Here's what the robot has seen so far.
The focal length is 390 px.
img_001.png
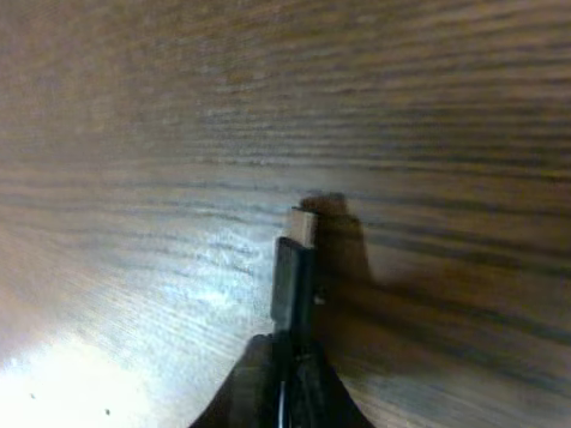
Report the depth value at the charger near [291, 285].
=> 8.3 cm.
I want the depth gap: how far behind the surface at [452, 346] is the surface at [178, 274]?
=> 4.7 cm.
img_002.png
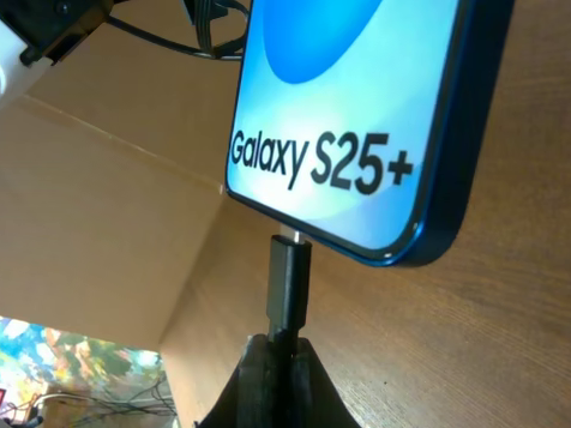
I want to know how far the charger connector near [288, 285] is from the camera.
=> 8.9 cm.
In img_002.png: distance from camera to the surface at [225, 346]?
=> 60.0 cm.
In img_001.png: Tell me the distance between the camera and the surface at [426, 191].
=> 6.7 cm.
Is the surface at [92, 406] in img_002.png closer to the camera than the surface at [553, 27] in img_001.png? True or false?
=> False.
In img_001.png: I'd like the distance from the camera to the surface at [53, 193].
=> 15.6 cm.
